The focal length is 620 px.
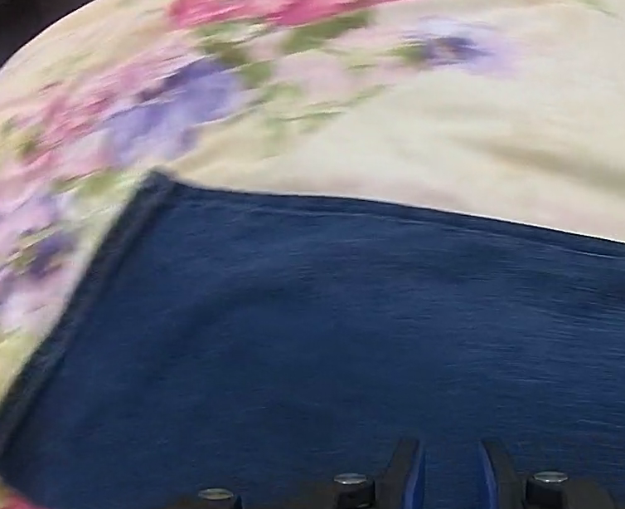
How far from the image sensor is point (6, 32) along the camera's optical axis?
11.013 ft

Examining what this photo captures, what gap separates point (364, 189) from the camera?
0.310m

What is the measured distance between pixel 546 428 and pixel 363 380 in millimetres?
70

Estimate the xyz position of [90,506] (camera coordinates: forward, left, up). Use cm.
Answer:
(21.8, 9.1, -9.4)

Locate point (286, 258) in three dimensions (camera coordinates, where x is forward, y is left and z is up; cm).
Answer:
(28.4, 1.2, -0.2)

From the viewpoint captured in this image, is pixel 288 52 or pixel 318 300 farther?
pixel 288 52

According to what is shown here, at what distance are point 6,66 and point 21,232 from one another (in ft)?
1.040

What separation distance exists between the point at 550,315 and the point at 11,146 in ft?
1.409

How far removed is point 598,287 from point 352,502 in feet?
0.591

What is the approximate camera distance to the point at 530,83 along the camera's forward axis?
1.158 ft

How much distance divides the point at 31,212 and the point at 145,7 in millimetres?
325

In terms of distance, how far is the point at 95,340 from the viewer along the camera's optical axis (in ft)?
0.934

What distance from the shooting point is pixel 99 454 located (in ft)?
0.765

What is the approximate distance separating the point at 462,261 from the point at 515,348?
0.049m

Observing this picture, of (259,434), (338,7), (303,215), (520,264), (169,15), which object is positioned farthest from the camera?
(169,15)

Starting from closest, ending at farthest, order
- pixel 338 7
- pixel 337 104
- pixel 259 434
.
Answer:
pixel 259 434 → pixel 337 104 → pixel 338 7

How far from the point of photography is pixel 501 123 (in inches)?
12.86

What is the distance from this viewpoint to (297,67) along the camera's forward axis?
413 millimetres

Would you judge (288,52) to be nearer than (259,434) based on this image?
No

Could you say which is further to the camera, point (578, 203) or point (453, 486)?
point (578, 203)

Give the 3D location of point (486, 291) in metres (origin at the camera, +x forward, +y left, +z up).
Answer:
(0.246, -0.071, -0.015)

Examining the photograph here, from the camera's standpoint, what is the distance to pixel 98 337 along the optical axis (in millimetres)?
285

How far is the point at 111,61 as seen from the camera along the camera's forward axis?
0.520m
